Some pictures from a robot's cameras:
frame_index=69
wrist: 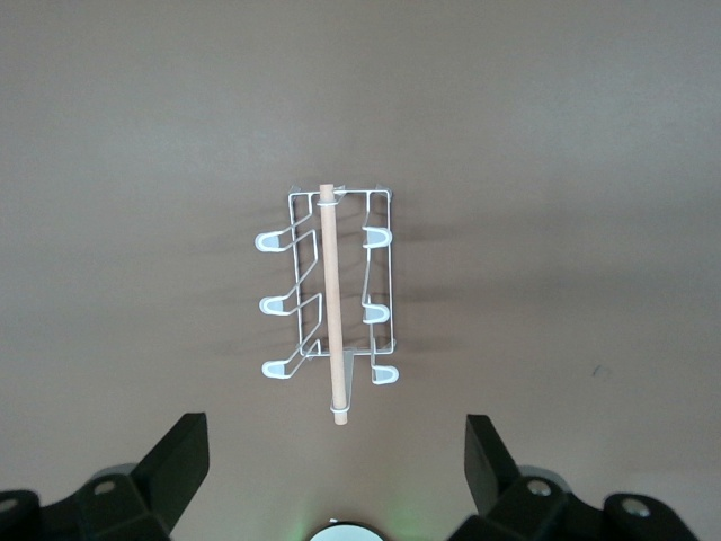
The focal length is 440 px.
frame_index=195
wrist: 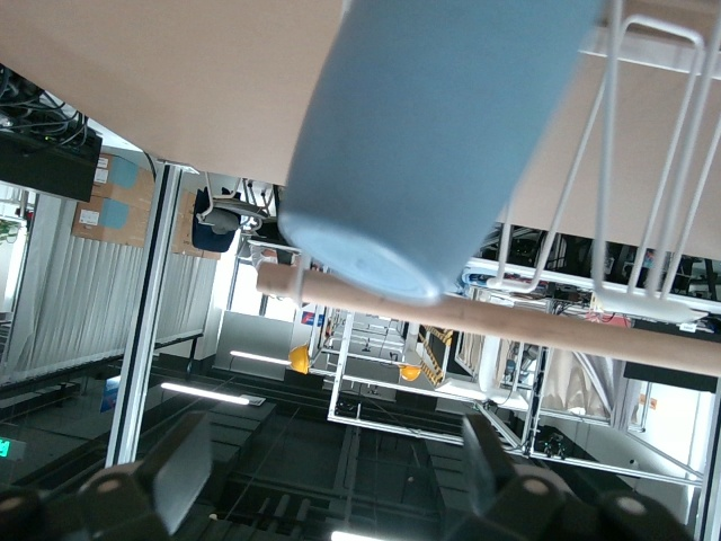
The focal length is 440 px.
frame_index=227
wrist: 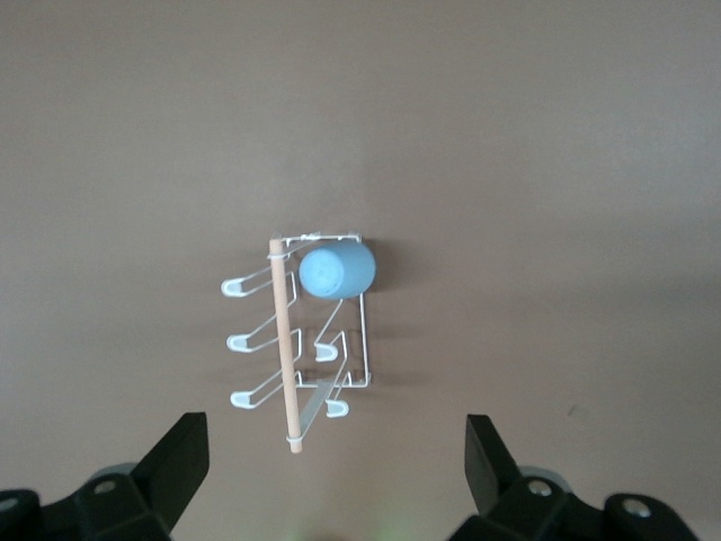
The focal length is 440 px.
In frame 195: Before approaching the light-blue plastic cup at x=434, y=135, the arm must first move 2.8 centimetres to the right and 10.2 centimetres up.
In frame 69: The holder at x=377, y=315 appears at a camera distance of 45.2 centimetres.
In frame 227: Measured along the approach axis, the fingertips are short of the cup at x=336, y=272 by 32.0 centimetres.
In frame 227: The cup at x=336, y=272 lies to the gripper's left.
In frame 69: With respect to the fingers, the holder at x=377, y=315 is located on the right.
